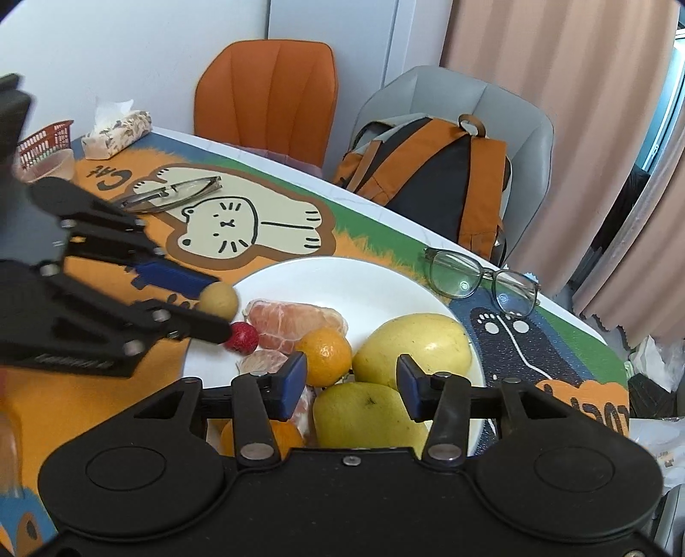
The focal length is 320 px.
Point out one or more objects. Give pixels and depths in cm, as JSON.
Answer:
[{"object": "small red berry", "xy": [243, 336], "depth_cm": 21.0}, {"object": "colourful cartoon cat mat", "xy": [231, 227], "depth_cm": 34.0}]

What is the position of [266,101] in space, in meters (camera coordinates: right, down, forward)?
(-0.276, -0.587, 0.888)

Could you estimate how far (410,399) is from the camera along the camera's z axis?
10.6 centimetres

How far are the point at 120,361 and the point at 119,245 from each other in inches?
3.02

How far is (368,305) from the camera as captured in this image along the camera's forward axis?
259 millimetres

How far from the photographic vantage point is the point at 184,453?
0.161 feet

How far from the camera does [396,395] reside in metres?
0.170

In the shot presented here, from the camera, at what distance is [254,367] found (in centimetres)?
20.7

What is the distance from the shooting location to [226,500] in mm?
41

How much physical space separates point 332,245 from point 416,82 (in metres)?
0.557

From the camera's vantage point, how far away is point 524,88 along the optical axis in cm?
94.9

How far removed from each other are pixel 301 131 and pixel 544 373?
0.912m

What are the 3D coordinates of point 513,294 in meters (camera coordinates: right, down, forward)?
(0.174, 0.012, 0.312)

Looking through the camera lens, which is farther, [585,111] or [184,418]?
[585,111]

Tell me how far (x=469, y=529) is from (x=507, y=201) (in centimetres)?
62.9

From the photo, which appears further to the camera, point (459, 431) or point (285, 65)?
point (285, 65)

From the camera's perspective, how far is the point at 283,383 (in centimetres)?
10.5

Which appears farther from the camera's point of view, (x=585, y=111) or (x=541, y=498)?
(x=585, y=111)
